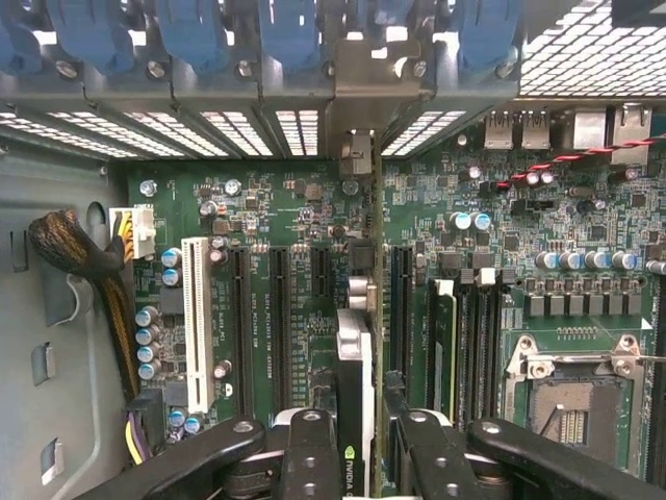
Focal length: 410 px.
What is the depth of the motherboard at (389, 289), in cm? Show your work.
True size ≈ 27.4 cm
Edge pixels: (133, 271), (655, 308)
Apparent size = √((655 − 133)² + (308 − 271)²) = 523 px
Depth = focal length × true size / apparent size = 410 × 27.4 / 523 = 21.5 cm
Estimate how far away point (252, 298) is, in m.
0.21
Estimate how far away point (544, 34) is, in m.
0.11
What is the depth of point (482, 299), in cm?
21.0
